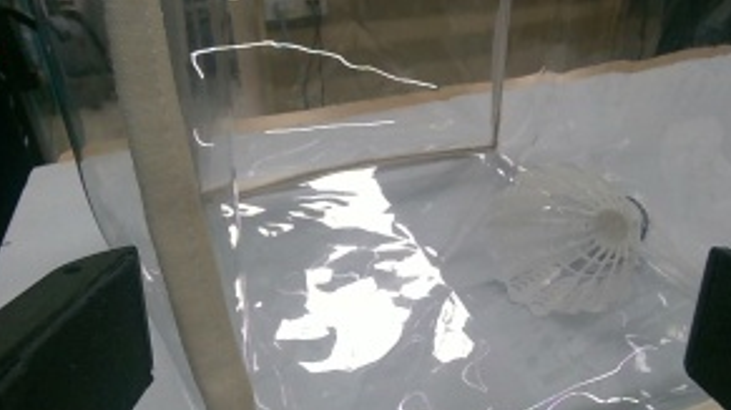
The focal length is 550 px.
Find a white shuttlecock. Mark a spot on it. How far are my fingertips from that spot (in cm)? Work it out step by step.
Where the fingertips would meet: at (408, 287), depth: about 11.2 cm
White shuttlecock: at (568, 227), depth: about 28.4 cm
Ahead = object depth - fingertip depth = 28.4 - 11.2 = 17.2 cm
Right of the fingertips: about 10.0 cm
Down from the fingertips: about -2.1 cm
Total distance = sqrt(ahead^2 + right^2 + down^2) = sqrt(17.2^2 + 10.0^2 + (-2.1)^2) = 20.0 cm
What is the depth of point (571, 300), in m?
0.233
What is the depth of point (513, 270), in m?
0.256
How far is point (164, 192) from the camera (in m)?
0.099
